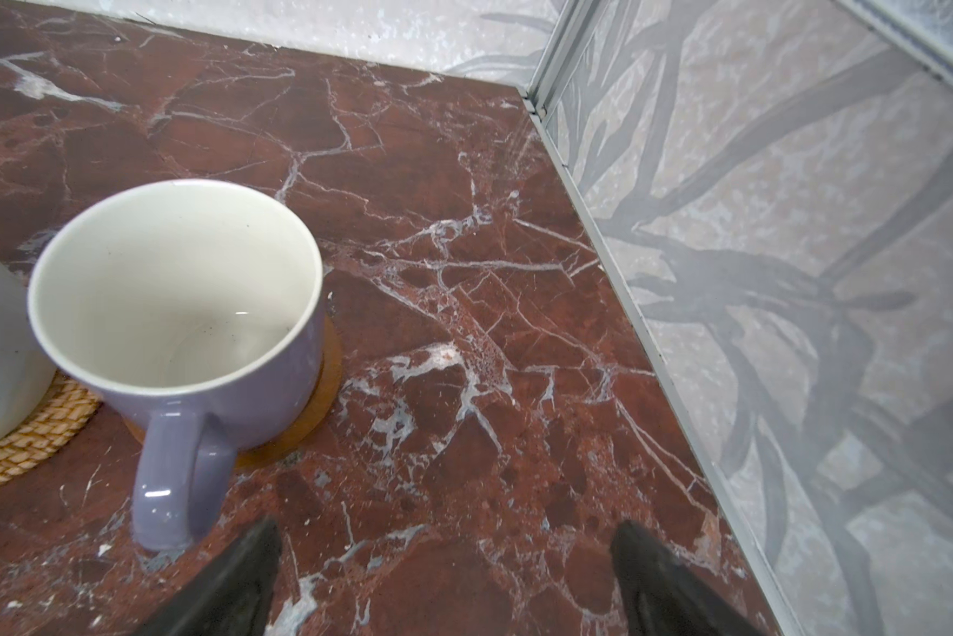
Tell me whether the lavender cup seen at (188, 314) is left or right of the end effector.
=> Left
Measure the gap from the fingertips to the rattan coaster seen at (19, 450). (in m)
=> 0.202 m
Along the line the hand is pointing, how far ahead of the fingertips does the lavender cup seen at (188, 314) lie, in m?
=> 0.111 m
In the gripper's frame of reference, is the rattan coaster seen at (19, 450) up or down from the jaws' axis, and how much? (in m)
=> Down 0.033 m
